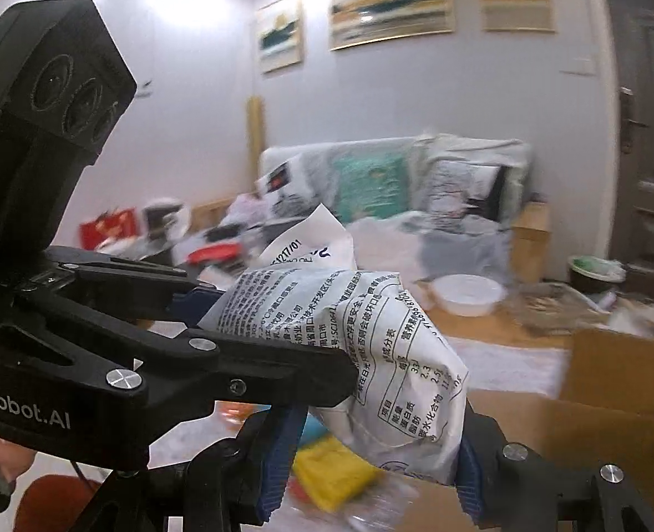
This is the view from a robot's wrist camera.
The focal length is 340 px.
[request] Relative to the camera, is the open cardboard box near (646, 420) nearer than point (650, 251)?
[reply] Yes.
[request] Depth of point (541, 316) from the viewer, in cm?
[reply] 51 cm.
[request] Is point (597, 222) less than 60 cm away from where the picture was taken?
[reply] No.
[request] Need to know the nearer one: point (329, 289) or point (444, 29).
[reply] Point (329, 289).
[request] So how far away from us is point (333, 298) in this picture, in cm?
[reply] 10 cm.
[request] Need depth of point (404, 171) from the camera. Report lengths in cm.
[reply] 176 cm.
